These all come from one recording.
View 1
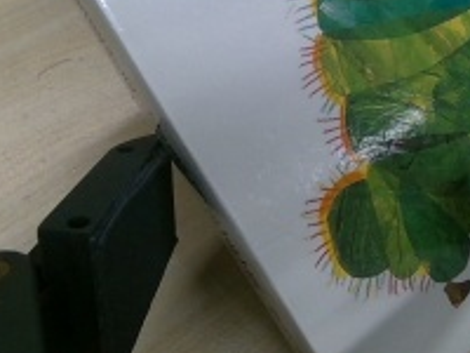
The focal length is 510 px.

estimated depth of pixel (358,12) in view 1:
94 millimetres
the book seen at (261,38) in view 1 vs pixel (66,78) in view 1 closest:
the book seen at (261,38) in view 1
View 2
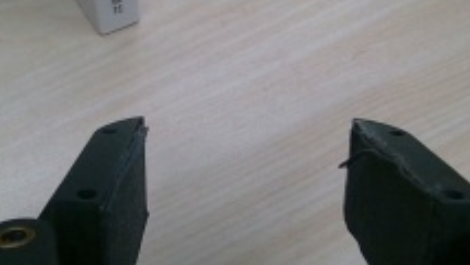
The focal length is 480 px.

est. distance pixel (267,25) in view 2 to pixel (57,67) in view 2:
81 millimetres
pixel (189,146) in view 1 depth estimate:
78 millimetres
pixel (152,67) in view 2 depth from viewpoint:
170 millimetres
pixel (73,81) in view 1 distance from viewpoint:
136 millimetres
